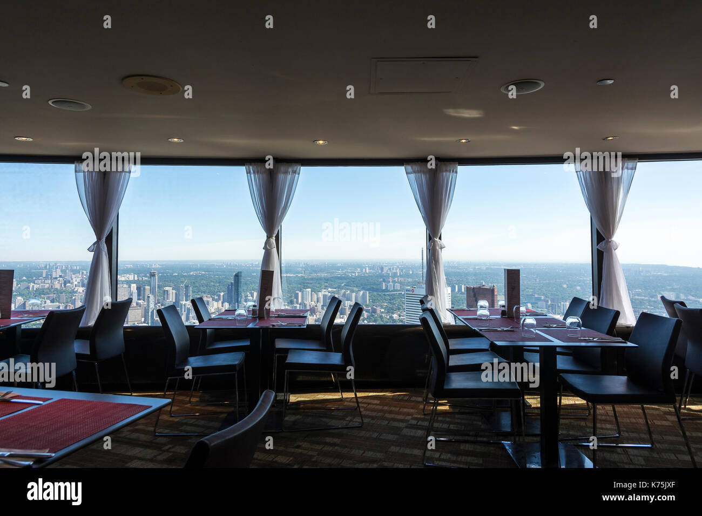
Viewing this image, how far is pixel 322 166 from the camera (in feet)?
18.3

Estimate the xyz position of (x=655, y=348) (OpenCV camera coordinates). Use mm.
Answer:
(2023, 604, 2967)

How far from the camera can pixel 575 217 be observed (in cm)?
554

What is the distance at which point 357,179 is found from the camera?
5.61 meters

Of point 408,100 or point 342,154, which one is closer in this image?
point 408,100

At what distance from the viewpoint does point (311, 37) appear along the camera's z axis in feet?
8.12

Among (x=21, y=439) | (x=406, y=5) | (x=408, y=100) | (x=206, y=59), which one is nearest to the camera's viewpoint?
(x=21, y=439)

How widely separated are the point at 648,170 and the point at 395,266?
10.6 feet

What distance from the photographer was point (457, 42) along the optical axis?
2.51 meters

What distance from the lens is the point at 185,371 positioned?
3705mm

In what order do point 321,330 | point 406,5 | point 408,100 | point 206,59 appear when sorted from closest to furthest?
point 406,5, point 206,59, point 408,100, point 321,330

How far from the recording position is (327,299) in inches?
222

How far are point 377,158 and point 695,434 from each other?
4.09m

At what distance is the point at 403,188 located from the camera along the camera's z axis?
5578 millimetres

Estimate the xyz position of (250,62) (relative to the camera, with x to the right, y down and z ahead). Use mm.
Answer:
(-620, -1212, 2768)

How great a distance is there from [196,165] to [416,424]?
13.0 ft

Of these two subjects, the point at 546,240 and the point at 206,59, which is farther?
the point at 546,240

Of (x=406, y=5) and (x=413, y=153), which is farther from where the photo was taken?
(x=413, y=153)

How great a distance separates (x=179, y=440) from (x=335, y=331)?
2118mm

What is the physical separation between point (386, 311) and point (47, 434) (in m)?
4.28

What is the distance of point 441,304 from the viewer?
17.6 feet

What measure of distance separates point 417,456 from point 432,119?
8.95ft

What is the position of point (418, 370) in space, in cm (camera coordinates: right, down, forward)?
(78, 130, 516)
